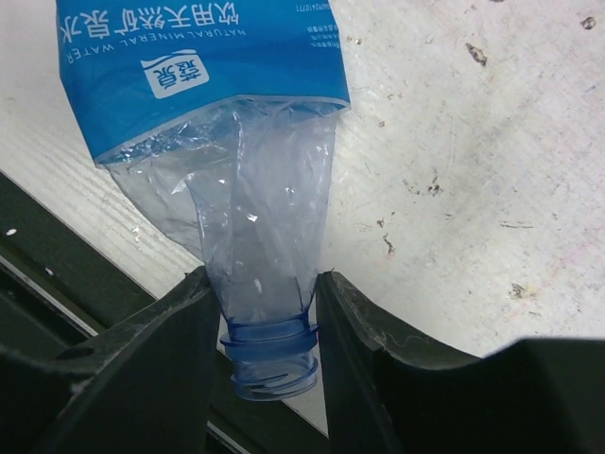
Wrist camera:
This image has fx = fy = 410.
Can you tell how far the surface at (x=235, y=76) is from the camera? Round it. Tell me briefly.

Seen from the camera, the surface at (x=235, y=76) lies at a depth of 12 cm.

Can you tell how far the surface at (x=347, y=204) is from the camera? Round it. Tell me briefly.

Seen from the camera, the surface at (x=347, y=204) lies at a depth of 16 cm.

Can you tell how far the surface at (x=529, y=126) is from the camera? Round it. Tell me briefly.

Seen from the camera, the surface at (x=529, y=126) lies at a depth of 17 cm.

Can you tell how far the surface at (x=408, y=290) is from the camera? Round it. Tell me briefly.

Seen from the camera, the surface at (x=408, y=290) lies at a depth of 17 cm.

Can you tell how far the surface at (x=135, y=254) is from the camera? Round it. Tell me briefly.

Seen from the camera, the surface at (x=135, y=254) lies at a depth of 16 cm.

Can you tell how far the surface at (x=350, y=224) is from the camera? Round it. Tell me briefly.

Seen from the camera, the surface at (x=350, y=224) lies at a depth of 17 cm.

